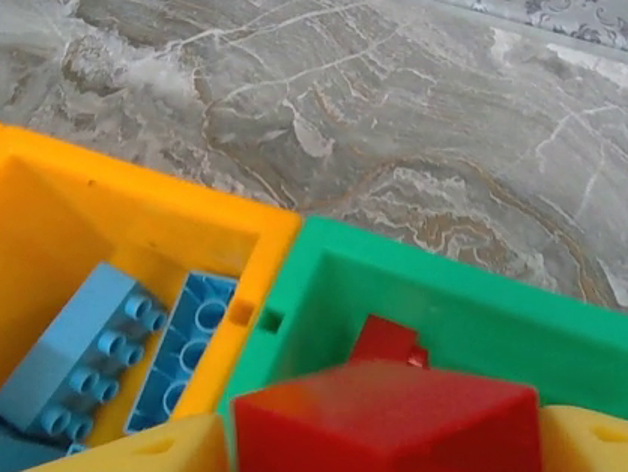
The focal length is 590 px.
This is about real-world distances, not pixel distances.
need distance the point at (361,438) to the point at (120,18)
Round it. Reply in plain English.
Just about 34 centimetres.
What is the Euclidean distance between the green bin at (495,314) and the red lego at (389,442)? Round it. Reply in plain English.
It comes to 9 centimetres.
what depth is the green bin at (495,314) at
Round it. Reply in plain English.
It's 16 centimetres away.
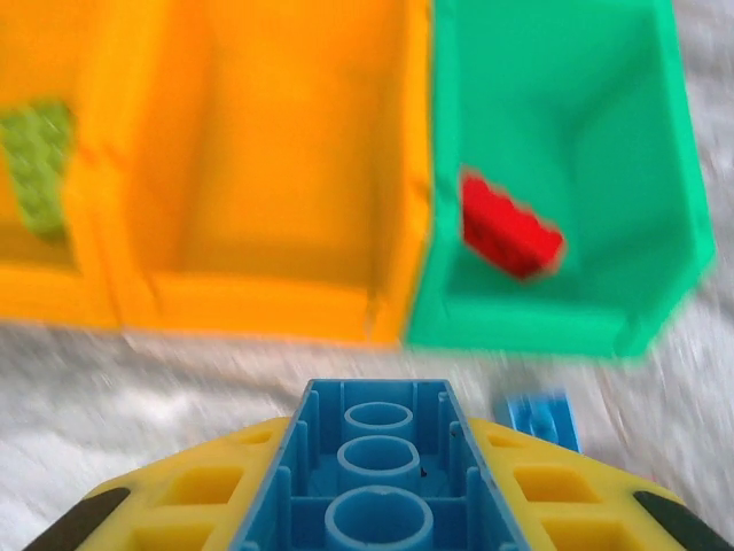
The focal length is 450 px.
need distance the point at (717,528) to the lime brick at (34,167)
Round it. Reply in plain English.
Just about 39 centimetres.
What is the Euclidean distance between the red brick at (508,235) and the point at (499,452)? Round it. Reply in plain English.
It comes to 16 centimetres.
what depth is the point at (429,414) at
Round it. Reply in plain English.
It's 10 centimetres away.
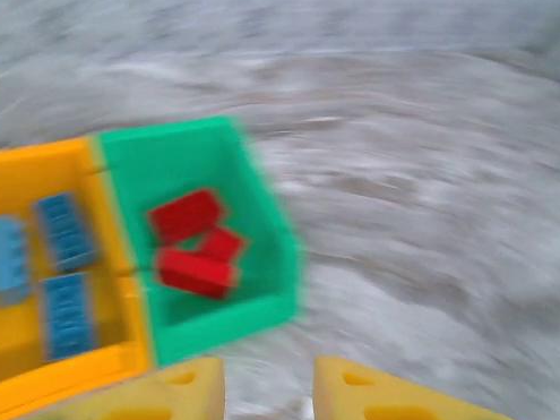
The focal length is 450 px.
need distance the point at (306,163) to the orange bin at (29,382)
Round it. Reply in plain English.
Just about 33 centimetres.
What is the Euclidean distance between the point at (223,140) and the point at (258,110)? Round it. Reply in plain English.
It comes to 14 centimetres.
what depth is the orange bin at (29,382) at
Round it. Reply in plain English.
It's 27 centimetres away.
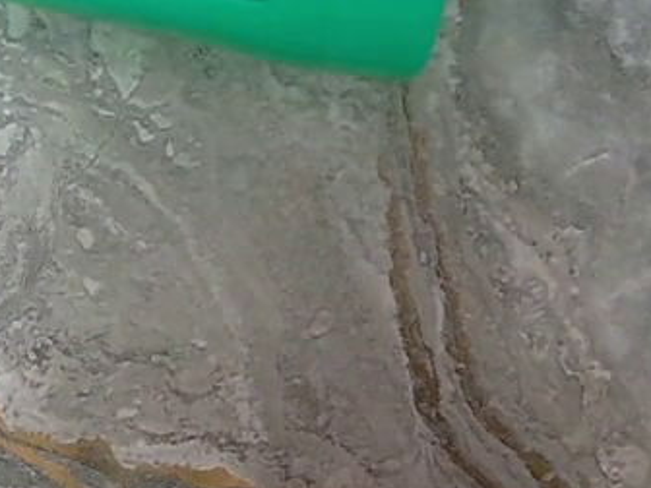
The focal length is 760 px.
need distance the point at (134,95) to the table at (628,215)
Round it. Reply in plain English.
Just about 7 centimetres.
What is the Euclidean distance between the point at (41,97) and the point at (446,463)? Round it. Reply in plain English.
It comes to 8 centimetres.
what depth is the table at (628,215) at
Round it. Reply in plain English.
It's 10 centimetres away.
